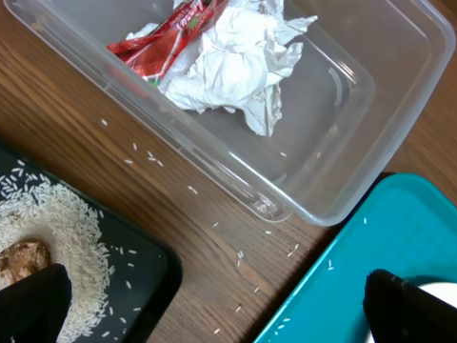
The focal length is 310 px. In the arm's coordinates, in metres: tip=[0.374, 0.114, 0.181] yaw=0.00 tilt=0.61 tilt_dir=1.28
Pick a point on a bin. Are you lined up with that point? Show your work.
Bin: at (351, 124)
Going straight down, the gripper lands at: (176, 235)
Offset right in the image ≈ 0.172 m
Offset up in the image ≈ 0.111 m
Image right, in the arm's axes = (cos(yaw), sin(yaw)) = (cos(0.00), sin(0.00)) = (1.000, 0.000)
Image up, in the arm's axes = (-sin(yaw), cos(yaw)) = (0.000, 1.000)
Move = offset right · image right + offset up · image up = 0.172 · (1.000, 0.000) + 0.111 · (0.000, 1.000) = (0.172, 0.111) m
Goal = tip + move = (0.374, 0.114) + (0.172, 0.111) = (0.546, 0.225) m
Length of the move = √(0.172² + 0.111²) = 0.205 m
Lined up (within 0.02 m)? 0.205 ≥ 0.02, so no
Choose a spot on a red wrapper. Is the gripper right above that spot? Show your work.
Red wrapper: at (166, 33)
Going straight down, the gripper lands at: (176, 235)
Offset right in the image ≈ -0.016 m
Offset up in the image ≈ 0.158 m
Image right, in the arm's axes = (cos(yaw), sin(yaw)) = (cos(0.00), sin(0.00)) = (1.000, 0.000)
Image up, in the arm's axes = (-sin(yaw), cos(yaw)) = (0.000, 1.000)
Move = offset right · image right + offset up · image up = -0.016 · (1.000, 0.000) + 0.158 · (0.000, 1.000) = (-0.016, 0.158) m
Goal = tip + move = (0.374, 0.114) + (-0.016, 0.158) = (0.358, 0.272) m
Length of the move = √((-0.016)² + 0.158²) = 0.159 m
Lined up (within 0.02 m)? 0.159 ≥ 0.02, so no
